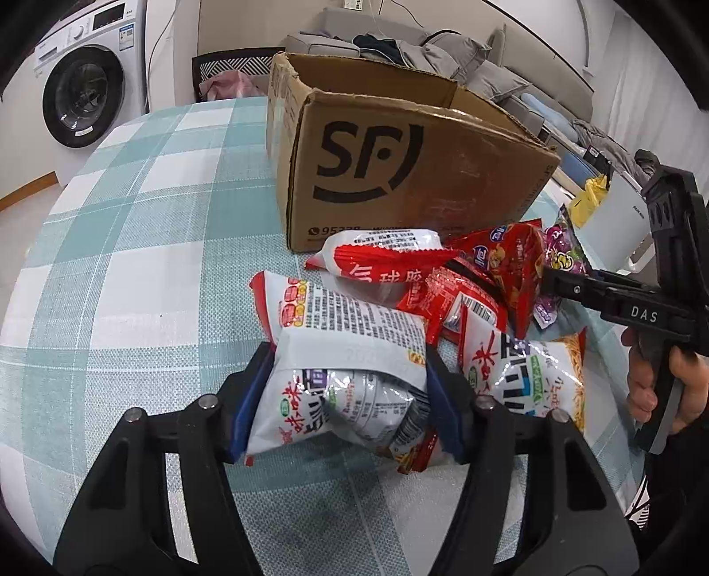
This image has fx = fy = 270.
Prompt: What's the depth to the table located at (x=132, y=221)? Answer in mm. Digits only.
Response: 201

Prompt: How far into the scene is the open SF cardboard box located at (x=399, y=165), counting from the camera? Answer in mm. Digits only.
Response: 160

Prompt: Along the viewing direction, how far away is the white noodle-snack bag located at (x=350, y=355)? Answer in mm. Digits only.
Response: 98

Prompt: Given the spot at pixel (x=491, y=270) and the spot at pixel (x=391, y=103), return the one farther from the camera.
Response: spot at pixel (x=491, y=270)

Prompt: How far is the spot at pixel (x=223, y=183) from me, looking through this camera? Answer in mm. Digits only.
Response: 253

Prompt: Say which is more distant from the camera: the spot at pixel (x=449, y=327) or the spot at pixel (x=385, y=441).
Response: spot at pixel (x=449, y=327)

